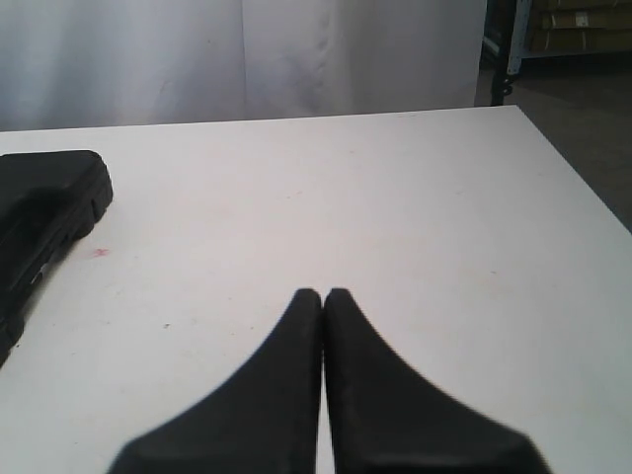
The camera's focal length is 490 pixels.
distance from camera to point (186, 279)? ~409 mm.
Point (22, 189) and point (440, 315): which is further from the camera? Point (22, 189).
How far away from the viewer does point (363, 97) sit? ~835 mm.
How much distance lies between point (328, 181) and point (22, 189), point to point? ~292 mm.
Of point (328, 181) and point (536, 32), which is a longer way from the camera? Point (536, 32).
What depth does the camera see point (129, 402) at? ~313 mm.
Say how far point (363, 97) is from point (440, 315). ~549 mm.
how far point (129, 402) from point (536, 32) ~3042 mm.
